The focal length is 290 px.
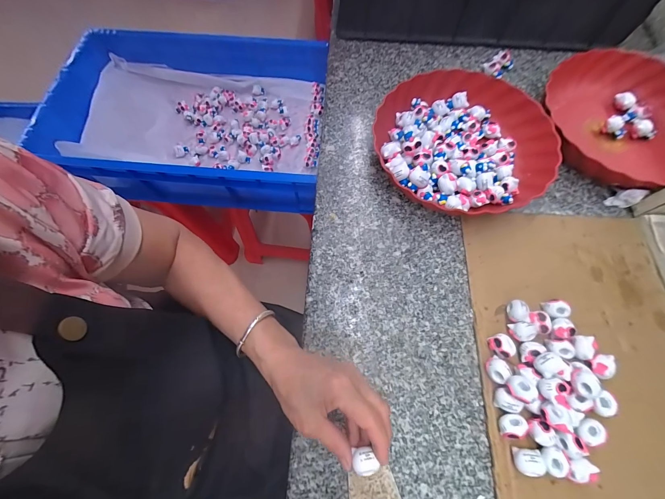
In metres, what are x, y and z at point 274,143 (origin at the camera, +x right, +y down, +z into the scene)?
(-0.141, -0.259, 0.699)

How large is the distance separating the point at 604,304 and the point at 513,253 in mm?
117

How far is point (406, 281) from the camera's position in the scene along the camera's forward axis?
0.367 m

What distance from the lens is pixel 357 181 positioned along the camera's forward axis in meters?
0.423

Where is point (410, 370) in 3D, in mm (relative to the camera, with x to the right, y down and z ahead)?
(90, 139, 328)

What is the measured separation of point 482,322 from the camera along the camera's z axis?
0.344 metres

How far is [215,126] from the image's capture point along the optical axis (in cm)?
73.0

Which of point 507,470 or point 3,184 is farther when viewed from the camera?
point 507,470

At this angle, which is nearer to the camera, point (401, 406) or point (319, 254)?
point (401, 406)

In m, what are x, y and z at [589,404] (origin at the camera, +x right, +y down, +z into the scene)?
(0.262, 0.158, 0.291)

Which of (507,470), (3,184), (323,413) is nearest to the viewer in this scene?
(3,184)

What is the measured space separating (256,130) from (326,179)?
15.85 inches

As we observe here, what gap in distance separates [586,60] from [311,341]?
61.2cm

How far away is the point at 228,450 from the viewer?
377 mm

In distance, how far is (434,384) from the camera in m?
0.322

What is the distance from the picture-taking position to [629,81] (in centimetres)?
45.8

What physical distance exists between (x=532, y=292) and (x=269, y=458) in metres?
0.407

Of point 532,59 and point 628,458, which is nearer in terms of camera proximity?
point 628,458

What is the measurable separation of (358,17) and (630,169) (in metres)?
0.500

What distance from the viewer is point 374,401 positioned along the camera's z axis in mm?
263

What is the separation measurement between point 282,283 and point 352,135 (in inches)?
32.02

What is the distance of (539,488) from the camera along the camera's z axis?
281 millimetres

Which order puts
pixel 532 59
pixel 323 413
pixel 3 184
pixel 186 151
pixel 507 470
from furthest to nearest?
1. pixel 186 151
2. pixel 532 59
3. pixel 507 470
4. pixel 323 413
5. pixel 3 184
